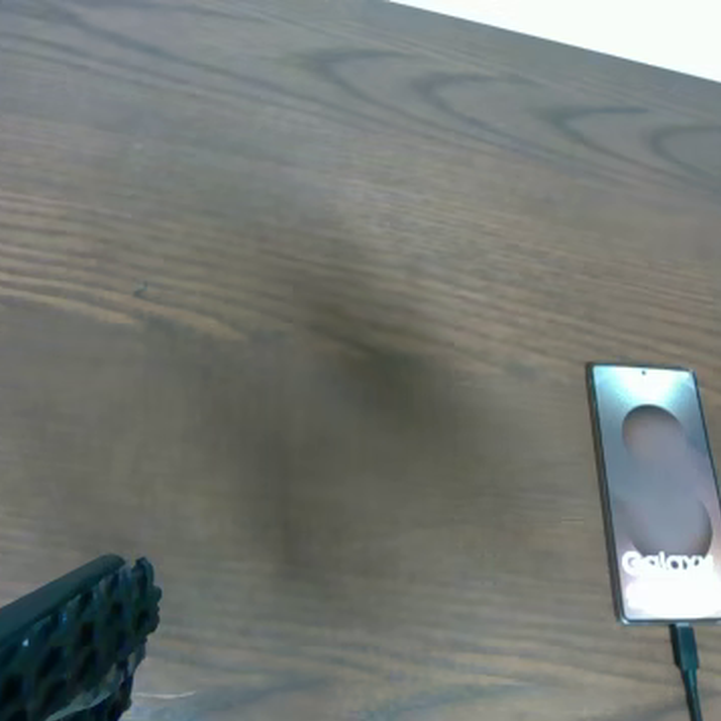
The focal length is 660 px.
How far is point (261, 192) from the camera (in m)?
0.442
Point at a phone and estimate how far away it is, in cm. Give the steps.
Position in the image: (663, 507)
Edges: (647, 367), (679, 621)
Size in the image = √((679 - 647)² + (621 - 367)²) = 256 px
Actual size ≈ 16.0 cm
Distance from the camera = focal length · actual size / size in the image = 660 · 16.0 / 256 = 41.2 cm
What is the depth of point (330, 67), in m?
0.511
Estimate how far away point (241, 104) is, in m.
0.472
